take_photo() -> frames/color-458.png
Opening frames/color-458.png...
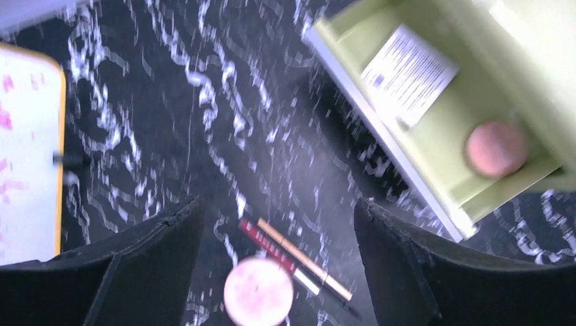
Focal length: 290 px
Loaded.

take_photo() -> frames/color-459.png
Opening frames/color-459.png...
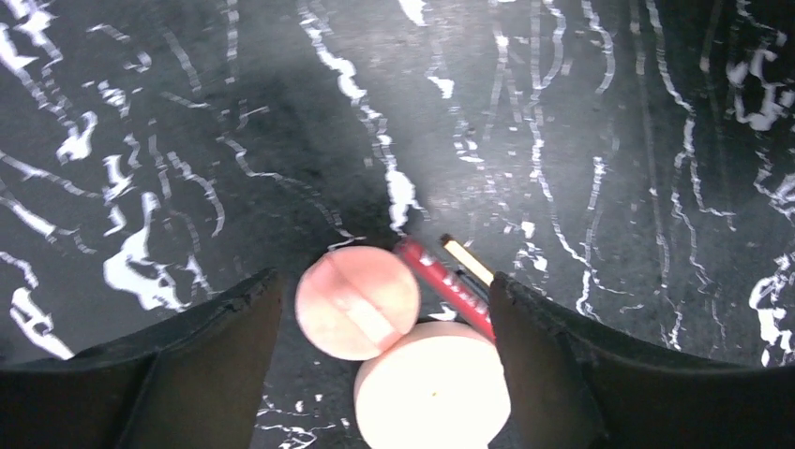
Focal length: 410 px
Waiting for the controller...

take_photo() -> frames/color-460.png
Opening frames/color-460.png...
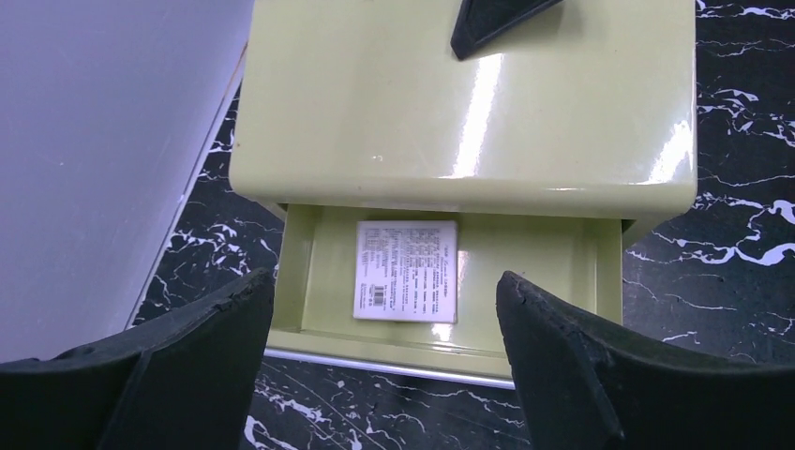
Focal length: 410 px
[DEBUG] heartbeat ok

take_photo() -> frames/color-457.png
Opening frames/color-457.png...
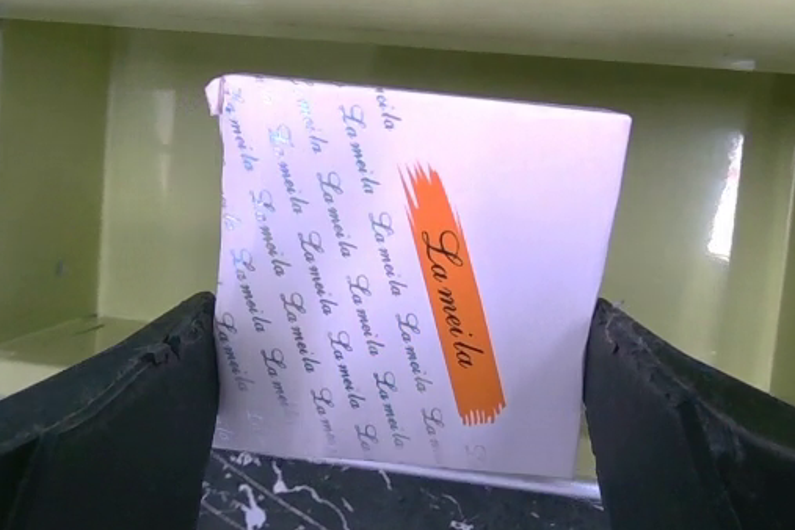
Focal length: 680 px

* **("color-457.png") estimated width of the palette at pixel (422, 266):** 7.3 cm
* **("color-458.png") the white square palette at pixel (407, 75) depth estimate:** 31.0 cm
